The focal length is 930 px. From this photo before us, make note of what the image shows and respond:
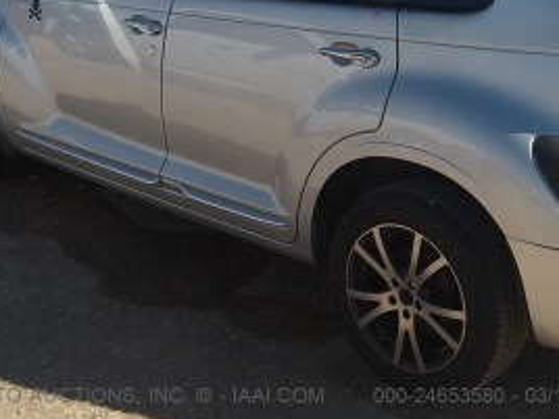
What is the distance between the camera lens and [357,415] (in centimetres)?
315

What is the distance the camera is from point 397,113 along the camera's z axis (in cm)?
288

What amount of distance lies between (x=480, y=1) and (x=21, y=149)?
2716mm

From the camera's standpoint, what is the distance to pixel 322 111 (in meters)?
3.13

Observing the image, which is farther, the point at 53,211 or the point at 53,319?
the point at 53,211

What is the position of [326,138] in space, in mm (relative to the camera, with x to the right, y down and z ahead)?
(160, -241, 3125)

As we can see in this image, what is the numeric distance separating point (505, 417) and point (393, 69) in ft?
4.00

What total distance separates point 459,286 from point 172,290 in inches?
60.2

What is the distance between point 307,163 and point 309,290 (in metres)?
0.89

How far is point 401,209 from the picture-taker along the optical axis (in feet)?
9.60

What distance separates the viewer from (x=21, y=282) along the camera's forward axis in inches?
161

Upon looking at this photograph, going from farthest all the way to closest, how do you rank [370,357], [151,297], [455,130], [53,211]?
1. [53,211]
2. [151,297]
3. [370,357]
4. [455,130]

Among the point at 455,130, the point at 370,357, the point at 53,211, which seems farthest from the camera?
the point at 53,211

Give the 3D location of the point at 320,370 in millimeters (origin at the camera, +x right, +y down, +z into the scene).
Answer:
(152, 578, 3414)

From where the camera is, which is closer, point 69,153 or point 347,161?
point 347,161

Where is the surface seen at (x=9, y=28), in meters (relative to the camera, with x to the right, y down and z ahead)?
(-1.29, -0.88, 4.53)

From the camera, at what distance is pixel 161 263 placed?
13.9 feet

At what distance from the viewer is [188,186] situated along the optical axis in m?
3.75

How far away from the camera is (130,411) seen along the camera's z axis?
3203 mm

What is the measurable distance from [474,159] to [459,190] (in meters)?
0.17

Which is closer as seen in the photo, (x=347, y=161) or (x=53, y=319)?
(x=347, y=161)

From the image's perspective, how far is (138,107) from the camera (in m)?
3.91

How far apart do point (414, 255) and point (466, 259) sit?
0.77 feet
